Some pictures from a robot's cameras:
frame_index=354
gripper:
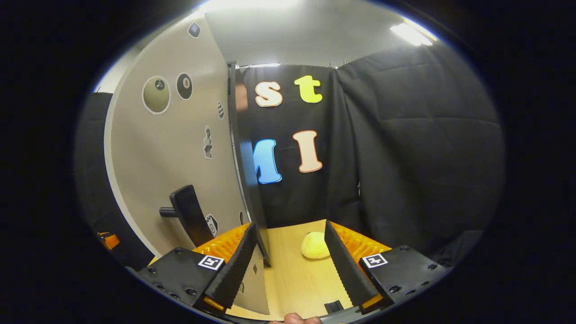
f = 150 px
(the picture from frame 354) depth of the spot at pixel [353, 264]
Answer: about 64 mm
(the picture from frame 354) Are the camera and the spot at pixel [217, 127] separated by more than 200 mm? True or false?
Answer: true
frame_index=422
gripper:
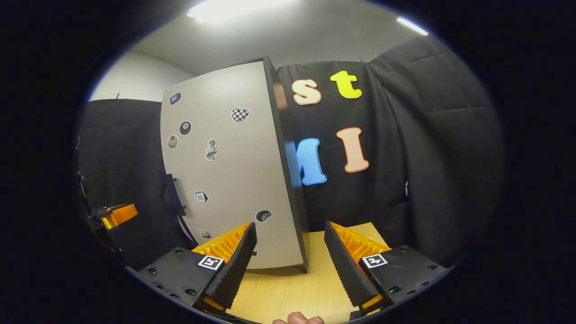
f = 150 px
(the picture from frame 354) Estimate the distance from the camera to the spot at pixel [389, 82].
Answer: about 563 mm
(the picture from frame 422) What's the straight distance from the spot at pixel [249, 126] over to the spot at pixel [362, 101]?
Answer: about 856 mm
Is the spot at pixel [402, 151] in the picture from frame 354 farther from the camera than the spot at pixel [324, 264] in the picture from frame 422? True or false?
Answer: true
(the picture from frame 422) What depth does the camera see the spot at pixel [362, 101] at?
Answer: about 811 mm
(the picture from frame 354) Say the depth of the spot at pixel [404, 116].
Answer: about 558 mm
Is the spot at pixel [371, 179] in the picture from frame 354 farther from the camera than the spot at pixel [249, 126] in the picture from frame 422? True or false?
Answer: true
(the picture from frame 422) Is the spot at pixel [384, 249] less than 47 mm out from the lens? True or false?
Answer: false
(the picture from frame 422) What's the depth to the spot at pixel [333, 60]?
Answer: about 804 mm
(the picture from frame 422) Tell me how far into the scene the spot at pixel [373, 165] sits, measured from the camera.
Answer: about 833 mm
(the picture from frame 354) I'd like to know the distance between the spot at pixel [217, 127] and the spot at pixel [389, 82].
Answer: about 941 mm
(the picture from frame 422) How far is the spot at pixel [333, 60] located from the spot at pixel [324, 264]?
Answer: about 1496 mm
